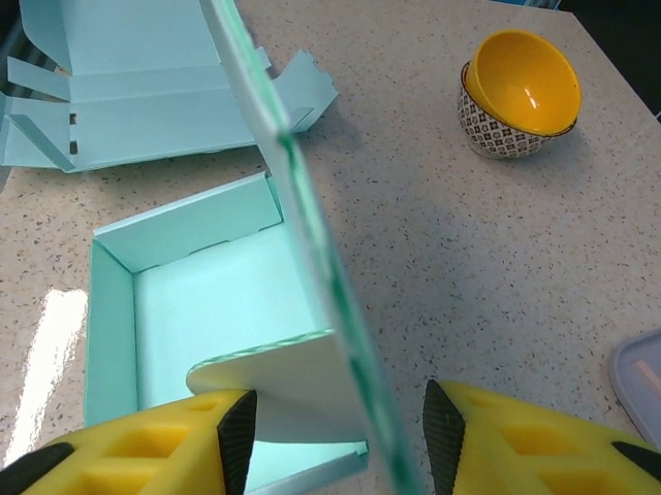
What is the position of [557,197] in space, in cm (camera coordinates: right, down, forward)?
(22.6, -5.4, 40.3)

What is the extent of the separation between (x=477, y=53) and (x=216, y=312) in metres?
0.320

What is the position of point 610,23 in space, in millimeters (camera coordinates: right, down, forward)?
(410, -336, 588)

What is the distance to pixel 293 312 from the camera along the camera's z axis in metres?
0.224

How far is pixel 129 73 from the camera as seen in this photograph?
1.283ft

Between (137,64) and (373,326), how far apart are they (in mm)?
346

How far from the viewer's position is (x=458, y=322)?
306 millimetres

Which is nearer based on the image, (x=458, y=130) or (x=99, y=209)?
(x=99, y=209)

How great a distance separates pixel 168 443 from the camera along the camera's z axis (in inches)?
2.77

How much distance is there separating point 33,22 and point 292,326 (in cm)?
39.4

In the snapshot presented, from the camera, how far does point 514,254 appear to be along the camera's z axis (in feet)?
1.157

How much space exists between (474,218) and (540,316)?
102mm

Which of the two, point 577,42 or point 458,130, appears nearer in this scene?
point 458,130

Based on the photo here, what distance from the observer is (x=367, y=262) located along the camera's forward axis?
32.3 cm

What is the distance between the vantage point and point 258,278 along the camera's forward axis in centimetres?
23.8

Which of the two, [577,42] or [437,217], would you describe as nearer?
[437,217]

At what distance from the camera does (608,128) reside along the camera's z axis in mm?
488

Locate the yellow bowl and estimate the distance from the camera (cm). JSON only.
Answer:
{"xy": [523, 88], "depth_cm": 40.5}
